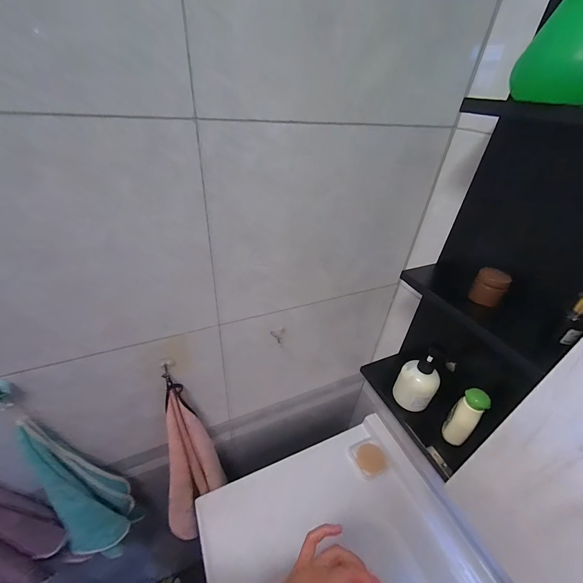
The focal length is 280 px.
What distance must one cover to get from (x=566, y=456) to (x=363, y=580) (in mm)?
233

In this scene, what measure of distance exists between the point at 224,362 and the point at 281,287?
194mm

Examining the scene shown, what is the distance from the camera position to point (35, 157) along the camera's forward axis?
0.849 feet

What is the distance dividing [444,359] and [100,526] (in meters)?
0.76

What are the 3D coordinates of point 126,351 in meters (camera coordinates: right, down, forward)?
(-0.256, 0.093, 0.435)

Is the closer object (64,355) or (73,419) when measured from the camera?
(64,355)

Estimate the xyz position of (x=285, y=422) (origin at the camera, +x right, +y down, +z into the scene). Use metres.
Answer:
(-0.017, 0.362, 0.778)

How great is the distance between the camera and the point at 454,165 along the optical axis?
464 millimetres

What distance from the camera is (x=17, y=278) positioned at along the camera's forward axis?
33.3 centimetres

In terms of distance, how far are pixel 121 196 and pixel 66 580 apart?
119.2cm

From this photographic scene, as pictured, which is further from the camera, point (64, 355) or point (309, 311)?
point (309, 311)

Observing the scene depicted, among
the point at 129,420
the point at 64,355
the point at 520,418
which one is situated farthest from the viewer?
the point at 129,420

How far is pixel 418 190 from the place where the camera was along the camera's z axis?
19.66 inches

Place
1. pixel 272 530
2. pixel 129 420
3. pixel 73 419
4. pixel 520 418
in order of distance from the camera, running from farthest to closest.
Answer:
pixel 272 530 → pixel 129 420 → pixel 73 419 → pixel 520 418

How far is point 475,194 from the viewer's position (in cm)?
43.0

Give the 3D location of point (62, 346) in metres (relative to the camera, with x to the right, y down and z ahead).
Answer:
(-0.311, 0.075, 0.382)

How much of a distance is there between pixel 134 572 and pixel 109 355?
1.05 metres

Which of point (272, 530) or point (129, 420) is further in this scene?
point (272, 530)

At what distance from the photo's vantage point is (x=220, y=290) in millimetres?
439

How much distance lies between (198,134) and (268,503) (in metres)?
0.76

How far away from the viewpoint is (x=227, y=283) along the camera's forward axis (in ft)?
1.44

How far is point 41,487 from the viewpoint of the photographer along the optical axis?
508 millimetres

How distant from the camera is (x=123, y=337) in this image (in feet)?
1.38
